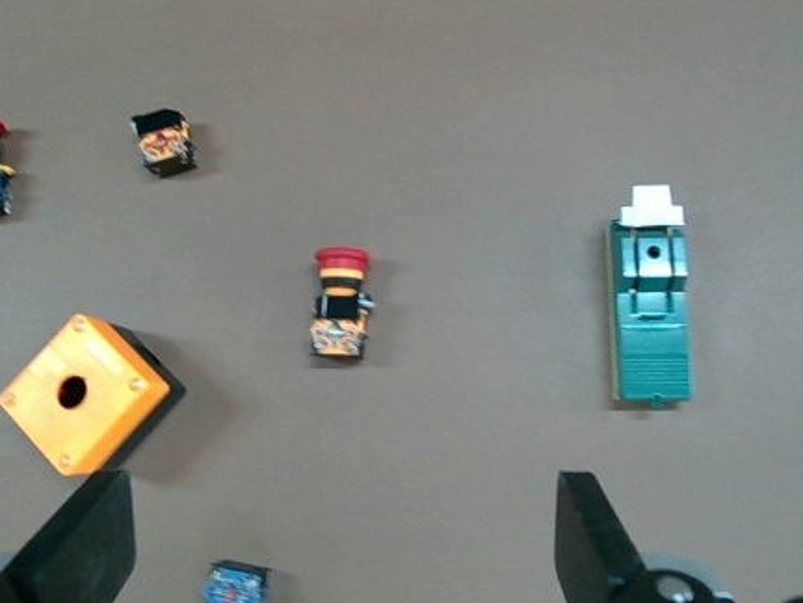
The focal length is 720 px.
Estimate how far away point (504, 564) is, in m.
0.462
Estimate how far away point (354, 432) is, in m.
0.495
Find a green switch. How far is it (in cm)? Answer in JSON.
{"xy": [645, 242], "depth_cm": 45.6}
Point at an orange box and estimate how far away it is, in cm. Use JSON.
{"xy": [92, 395], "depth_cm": 45.9}
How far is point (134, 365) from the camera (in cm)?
46.5
